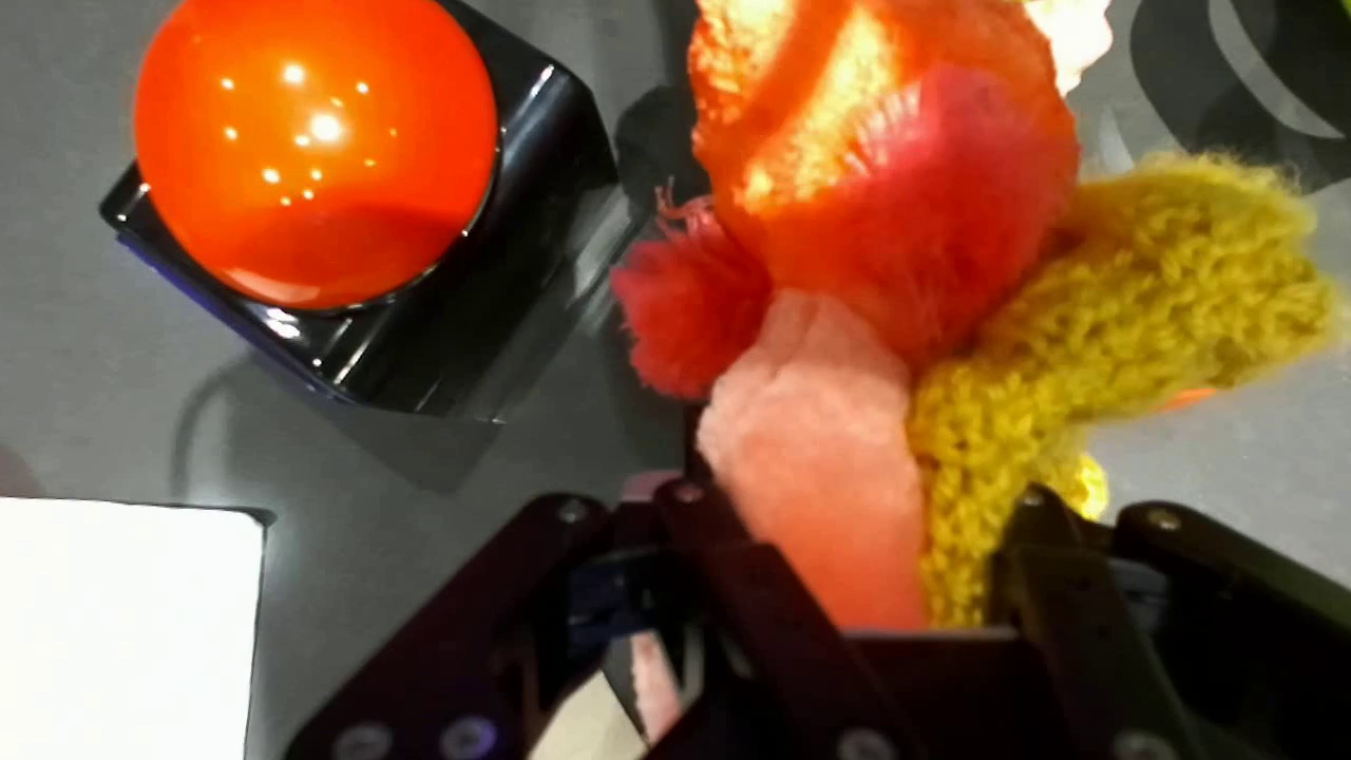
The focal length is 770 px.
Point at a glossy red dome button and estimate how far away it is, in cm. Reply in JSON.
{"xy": [317, 149], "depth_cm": 17.9}
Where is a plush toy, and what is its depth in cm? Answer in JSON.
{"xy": [817, 455], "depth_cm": 13.0}
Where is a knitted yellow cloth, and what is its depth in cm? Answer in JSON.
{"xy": [1097, 295], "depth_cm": 12.4}
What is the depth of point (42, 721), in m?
0.278
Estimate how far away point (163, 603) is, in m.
0.279
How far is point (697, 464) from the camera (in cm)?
14.1
